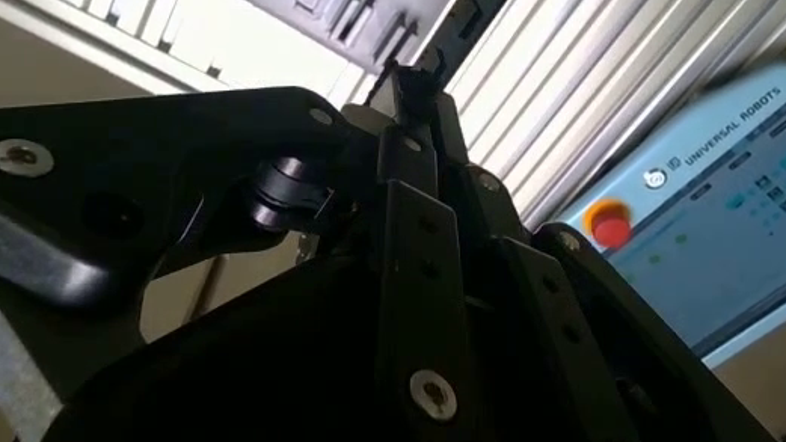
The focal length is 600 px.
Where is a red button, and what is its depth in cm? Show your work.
Location: (611, 230)
Edge pixels: (610, 207), (610, 248)
Apparent size = 248 - 207 = 41 px
Physical size ~ 3.1 cm
Depth = focal length * physical size / apparent size = 600 * 3.1 / 41 = 45.4 cm
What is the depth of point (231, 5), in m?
0.42
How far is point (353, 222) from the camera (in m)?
0.10
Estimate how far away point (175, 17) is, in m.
0.43
